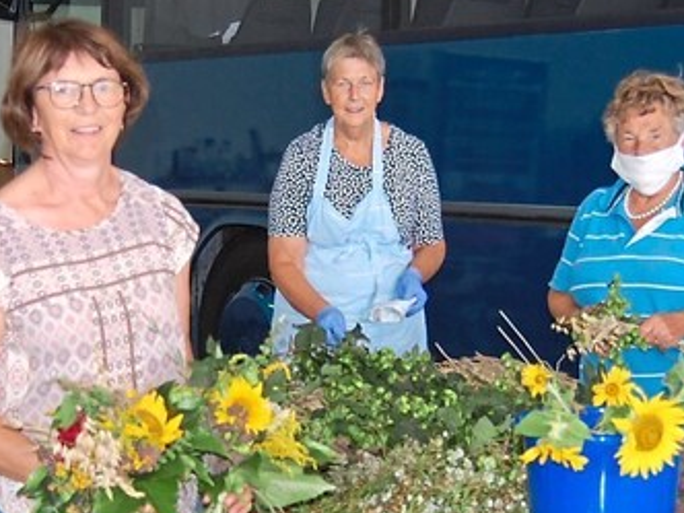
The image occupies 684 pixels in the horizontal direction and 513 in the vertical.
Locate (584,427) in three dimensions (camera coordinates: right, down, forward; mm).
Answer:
(376, 266, 2499)

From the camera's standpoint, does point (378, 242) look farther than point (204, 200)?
No

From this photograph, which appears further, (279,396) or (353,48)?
(353,48)

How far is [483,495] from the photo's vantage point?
119 inches

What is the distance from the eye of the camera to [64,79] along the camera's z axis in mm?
2822

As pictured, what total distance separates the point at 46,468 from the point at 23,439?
17 centimetres

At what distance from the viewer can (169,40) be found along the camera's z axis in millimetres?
7814

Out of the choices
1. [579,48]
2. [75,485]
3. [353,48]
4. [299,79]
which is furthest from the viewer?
[299,79]

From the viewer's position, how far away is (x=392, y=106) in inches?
257

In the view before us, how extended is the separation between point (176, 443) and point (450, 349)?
12.7ft

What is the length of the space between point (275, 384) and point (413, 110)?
3.59m

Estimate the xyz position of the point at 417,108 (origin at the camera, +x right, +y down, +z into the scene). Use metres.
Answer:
(0.30, -0.59, 6.42)

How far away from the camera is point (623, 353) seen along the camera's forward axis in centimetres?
401

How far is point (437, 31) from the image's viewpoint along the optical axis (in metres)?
6.28

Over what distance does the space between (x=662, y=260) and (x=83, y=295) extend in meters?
1.86

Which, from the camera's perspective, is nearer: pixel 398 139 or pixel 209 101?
pixel 398 139

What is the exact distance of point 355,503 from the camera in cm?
305

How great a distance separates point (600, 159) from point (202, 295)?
8.50 feet

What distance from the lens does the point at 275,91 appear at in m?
7.16

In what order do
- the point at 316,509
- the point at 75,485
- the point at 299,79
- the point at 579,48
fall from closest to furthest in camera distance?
1. the point at 75,485
2. the point at 316,509
3. the point at 579,48
4. the point at 299,79

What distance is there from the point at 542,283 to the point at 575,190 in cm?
40

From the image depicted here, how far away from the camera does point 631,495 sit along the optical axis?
2545mm

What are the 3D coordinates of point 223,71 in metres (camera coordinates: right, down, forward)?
(-0.55, -0.86, 7.43)
